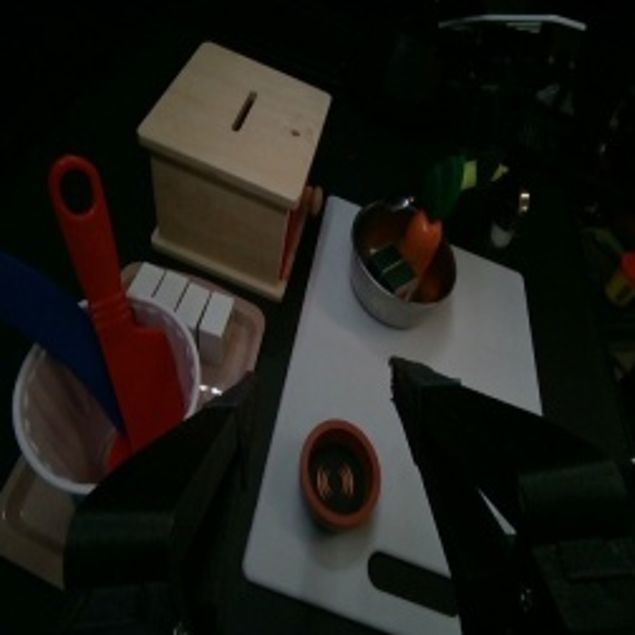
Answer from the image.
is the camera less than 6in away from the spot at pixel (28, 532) no
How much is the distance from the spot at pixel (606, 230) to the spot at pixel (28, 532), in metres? roughly 0.831m
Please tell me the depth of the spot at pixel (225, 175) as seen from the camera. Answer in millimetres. roughly 292mm
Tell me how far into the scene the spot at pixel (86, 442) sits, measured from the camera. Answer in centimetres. roughly 23.7cm
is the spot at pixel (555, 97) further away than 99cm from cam no
